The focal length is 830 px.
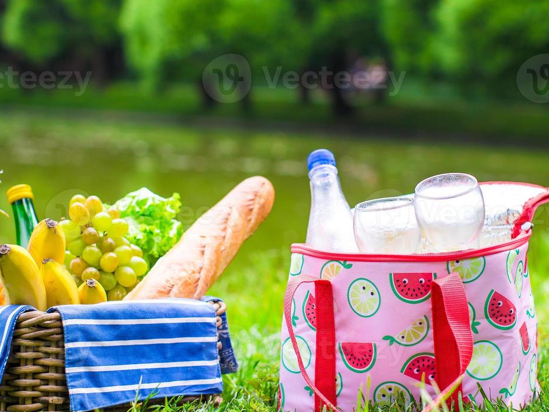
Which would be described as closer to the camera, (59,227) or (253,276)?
(59,227)

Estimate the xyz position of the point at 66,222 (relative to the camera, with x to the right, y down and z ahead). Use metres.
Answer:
(-0.63, 0.05, 2.50)

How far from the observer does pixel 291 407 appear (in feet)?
7.33

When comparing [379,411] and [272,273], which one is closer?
[379,411]

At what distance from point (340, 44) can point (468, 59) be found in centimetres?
587

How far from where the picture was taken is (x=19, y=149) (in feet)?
43.8

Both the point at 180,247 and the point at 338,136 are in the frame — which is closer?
the point at 180,247

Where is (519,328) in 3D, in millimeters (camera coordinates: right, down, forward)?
(628, 316, 2125)

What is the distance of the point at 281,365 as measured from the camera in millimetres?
2269

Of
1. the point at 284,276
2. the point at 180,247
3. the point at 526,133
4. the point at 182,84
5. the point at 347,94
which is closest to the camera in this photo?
the point at 180,247

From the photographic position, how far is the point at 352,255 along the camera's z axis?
207cm

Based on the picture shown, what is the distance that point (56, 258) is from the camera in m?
2.30

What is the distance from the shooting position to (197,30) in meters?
20.1

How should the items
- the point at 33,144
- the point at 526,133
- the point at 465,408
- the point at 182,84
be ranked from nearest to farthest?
the point at 465,408 < the point at 33,144 < the point at 526,133 < the point at 182,84

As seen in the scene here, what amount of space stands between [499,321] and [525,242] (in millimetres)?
244

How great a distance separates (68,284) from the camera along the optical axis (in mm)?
2252

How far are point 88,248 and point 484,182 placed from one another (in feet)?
3.85

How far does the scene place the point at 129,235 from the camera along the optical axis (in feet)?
8.95

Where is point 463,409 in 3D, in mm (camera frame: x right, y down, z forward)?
(477, 513, 2081)

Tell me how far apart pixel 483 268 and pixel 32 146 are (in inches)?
505

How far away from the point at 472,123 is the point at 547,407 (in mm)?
18543

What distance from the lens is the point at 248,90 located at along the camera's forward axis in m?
24.6

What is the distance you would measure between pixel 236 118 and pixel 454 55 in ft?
25.0
